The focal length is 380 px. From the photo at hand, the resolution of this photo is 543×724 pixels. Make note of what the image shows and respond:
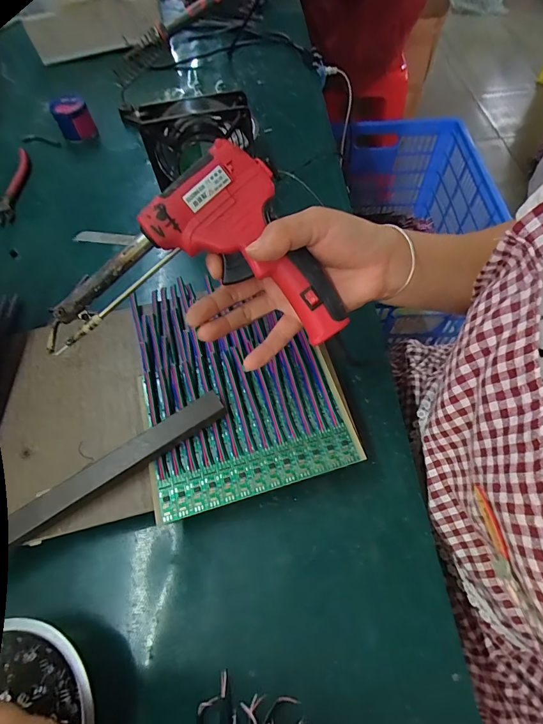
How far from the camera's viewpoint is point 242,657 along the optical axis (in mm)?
268

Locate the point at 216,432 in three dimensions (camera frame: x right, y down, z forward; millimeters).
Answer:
(-45, 58, 317)

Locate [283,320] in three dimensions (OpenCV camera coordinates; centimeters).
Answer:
(1.0, -3.3, 29.8)

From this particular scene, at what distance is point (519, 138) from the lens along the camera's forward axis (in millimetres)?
1768

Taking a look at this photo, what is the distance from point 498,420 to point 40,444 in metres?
0.341

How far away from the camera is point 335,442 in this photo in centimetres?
30.6

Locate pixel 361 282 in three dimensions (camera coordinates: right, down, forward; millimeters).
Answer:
(67, -59, 285)

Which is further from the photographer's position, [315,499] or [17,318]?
[17,318]

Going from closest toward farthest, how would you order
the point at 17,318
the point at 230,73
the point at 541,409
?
the point at 541,409 → the point at 17,318 → the point at 230,73

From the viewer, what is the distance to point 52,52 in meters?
0.707

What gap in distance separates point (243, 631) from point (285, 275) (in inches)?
10.11

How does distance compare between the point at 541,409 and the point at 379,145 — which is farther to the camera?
the point at 379,145

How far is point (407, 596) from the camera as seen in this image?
0.910ft

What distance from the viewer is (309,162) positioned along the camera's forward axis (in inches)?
20.65

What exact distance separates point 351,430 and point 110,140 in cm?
58.5

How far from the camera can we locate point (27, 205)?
0.522 meters

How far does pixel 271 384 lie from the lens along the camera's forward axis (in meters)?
0.334

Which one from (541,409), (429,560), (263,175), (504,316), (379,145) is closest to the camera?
(541,409)

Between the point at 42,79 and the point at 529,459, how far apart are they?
888mm

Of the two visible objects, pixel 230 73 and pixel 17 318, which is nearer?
pixel 17 318

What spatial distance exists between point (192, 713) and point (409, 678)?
0.145 m

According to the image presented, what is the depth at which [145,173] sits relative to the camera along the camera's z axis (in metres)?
0.545

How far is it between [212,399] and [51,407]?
146 mm
